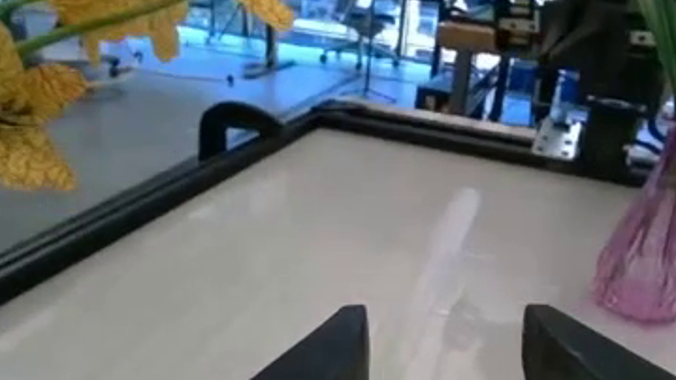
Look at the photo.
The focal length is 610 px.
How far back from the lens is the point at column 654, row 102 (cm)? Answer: about 64.1 centimeters
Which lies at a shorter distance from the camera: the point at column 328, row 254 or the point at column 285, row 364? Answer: the point at column 285, row 364
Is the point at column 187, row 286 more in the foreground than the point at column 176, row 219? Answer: yes
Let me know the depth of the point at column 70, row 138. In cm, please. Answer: about 311.1 centimeters
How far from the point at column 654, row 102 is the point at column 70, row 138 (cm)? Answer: about 297.0 centimeters
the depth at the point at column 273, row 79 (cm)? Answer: about 433.3 centimeters
